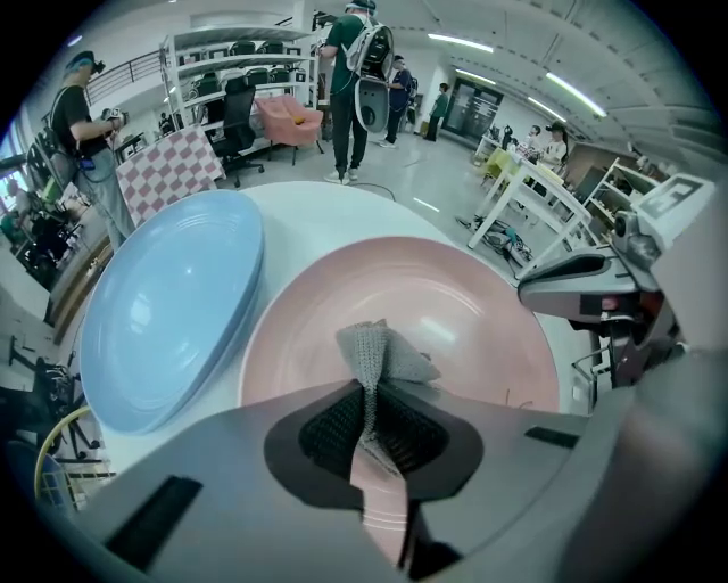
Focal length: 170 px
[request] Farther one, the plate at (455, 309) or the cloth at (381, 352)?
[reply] The plate
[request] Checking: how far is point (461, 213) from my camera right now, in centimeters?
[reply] 159.8 cm
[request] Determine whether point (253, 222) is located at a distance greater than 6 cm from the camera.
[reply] Yes
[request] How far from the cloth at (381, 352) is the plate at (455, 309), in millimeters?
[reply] 109 mm
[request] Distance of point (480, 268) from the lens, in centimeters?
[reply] 15.3 cm
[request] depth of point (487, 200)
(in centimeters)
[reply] 146.9 cm
